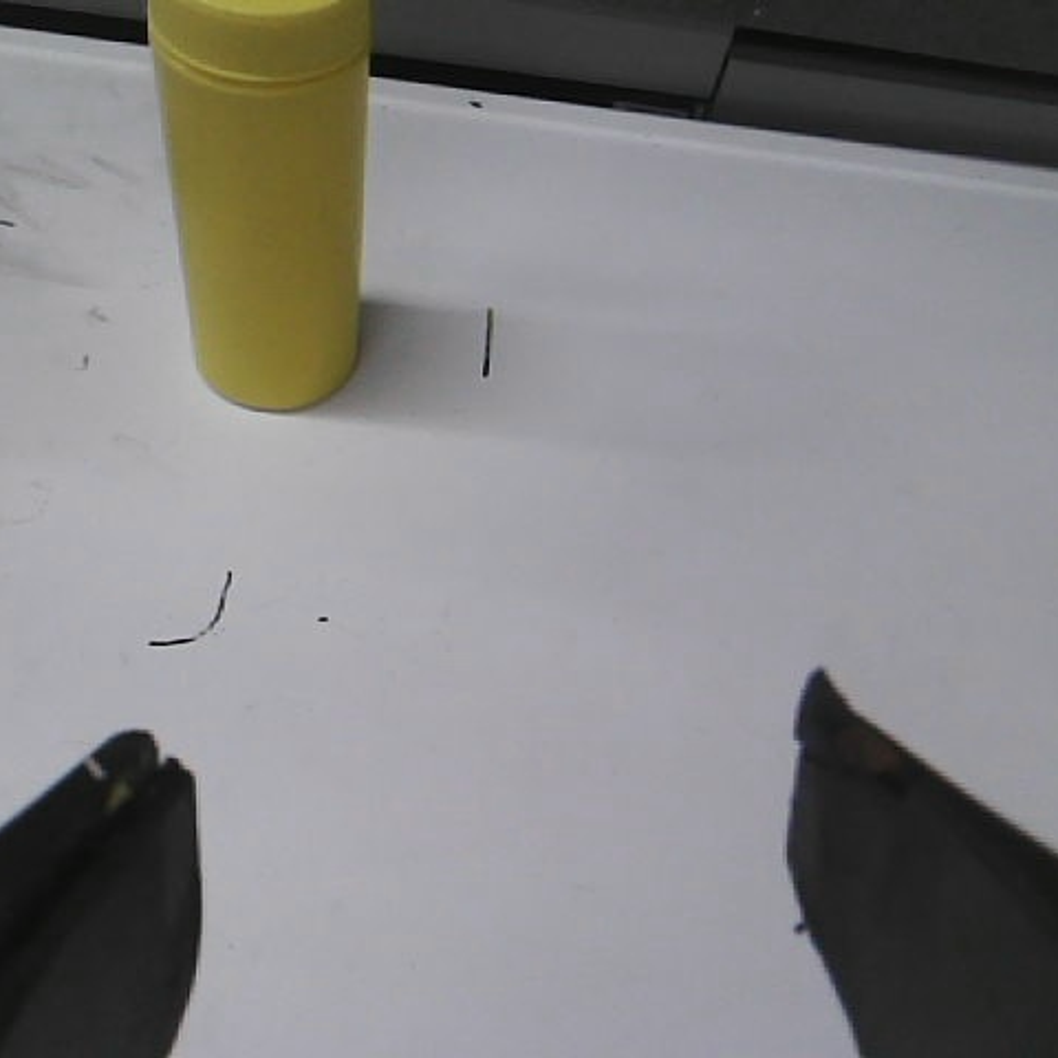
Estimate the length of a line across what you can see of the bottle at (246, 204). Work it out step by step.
Physical span ≈ 5.8 cm
Edge pixels: (175, 204), (362, 204)
Span in the image = 362 − 175 = 187 px
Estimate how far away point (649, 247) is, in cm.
49.4
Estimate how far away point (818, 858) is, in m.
0.106
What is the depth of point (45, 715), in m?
0.338
